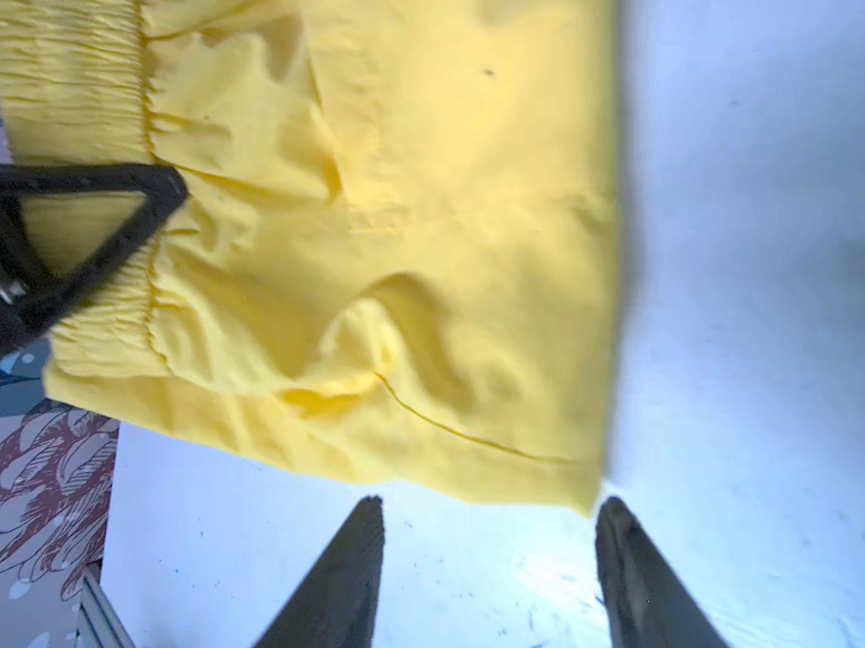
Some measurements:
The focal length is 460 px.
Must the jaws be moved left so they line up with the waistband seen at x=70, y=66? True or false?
True.
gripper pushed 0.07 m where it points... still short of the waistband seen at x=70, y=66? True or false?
True.
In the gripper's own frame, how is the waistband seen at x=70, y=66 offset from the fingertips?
0.168 m left, 0.071 m up, 0.137 m forward.
